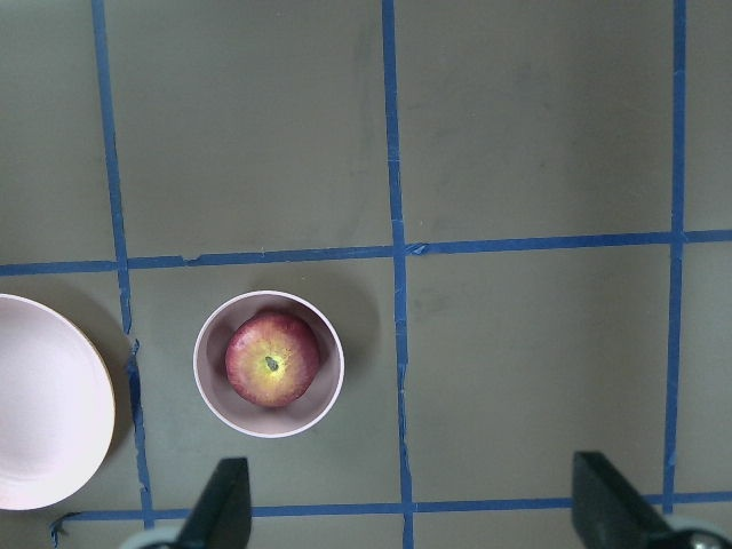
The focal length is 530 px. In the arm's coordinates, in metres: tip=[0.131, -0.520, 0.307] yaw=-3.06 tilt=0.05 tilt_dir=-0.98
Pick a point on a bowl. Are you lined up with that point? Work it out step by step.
Bowl: at (253, 420)
Going straight down, the gripper lands at: (393, 320)
Offset right in the picture: about -0.116 m
Offset up in the picture: about -0.075 m
Picture right, in the arm's axes = (cos(yaw), sin(yaw)) = (cos(-3.06), sin(-3.06)) = (-0.997, -0.082)
Picture up, in the arm's axes = (-sin(yaw), cos(yaw)) = (0.082, -0.997)
Move = offset right * picture right + offset up * picture up = -0.116 * (-0.997, -0.082) + (-0.075) * (0.082, -0.997) = (0.110, 0.084) m
Target = tip + move = (0.131, -0.520) + (0.110, 0.084) = (0.241, -0.436) m
Distance to move = sqrt(0.110^2 + 0.084^2) = 0.138 m
Lined up (within 0.02 m)? 0.138 >= 0.02, so no
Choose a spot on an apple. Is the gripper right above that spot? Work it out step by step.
Apple: at (272, 355)
Going straight down, the gripper lands at: (393, 320)
Offset right in the picture: about -0.094 m
Offset up in the picture: about -0.015 m
Picture right, in the arm's axes = (cos(yaw), sin(yaw)) = (cos(-3.06), sin(-3.06)) = (-0.997, -0.082)
Picture up, in the arm's axes = (-sin(yaw), cos(yaw)) = (0.082, -0.997)
Move = offset right * picture right + offset up * picture up = -0.094 * (-0.997, -0.082) + (-0.015) * (0.082, -0.997) = (0.092, 0.023) m
Target = tip + move = (0.131, -0.520) + (0.092, 0.023) = (0.223, -0.497) m
Distance to move = sqrt(0.092^2 + 0.023^2) = 0.095 m
Lined up (within 0.02 m)? 0.095 >= 0.02, so no
